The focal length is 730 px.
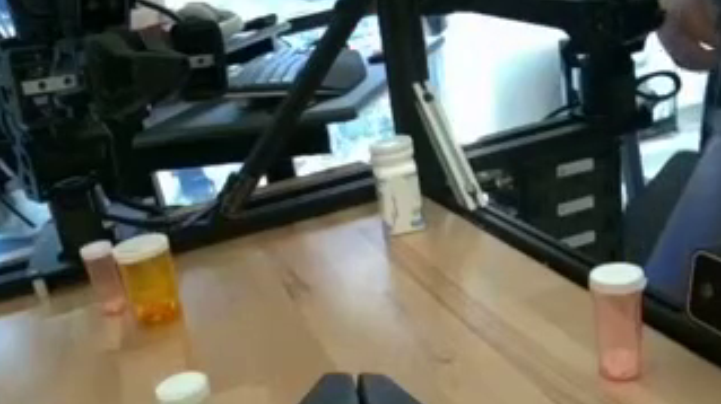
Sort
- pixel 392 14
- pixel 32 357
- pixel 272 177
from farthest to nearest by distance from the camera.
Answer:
pixel 272 177, pixel 392 14, pixel 32 357

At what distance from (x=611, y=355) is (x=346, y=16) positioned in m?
0.480

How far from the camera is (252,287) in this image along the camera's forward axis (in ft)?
2.050

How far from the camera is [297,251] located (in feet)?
2.266

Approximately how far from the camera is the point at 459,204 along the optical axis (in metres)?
0.736

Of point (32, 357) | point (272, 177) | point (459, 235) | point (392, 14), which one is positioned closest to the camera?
point (32, 357)

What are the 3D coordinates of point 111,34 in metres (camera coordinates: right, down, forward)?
(-0.192, -0.128, 0.563)

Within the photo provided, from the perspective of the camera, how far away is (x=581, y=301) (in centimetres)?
51.0

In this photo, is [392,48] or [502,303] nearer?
[502,303]

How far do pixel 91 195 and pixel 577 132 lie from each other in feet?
1.761

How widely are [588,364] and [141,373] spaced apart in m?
0.303

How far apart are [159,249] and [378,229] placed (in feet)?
0.749

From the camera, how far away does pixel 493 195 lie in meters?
0.851

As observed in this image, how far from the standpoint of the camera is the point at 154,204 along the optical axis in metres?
0.810

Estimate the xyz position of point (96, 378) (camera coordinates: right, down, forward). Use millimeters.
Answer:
(-195, 129, 513)

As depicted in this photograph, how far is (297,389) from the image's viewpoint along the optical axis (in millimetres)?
457

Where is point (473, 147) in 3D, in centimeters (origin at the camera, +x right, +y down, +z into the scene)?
(12.5, -5.9, 86.0)

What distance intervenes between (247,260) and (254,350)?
0.620ft

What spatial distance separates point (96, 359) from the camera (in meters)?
0.541

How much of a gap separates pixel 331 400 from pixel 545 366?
37.5 cm

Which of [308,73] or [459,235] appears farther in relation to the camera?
[308,73]

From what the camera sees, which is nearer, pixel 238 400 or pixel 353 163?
pixel 238 400

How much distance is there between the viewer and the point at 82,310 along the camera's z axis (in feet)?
2.104
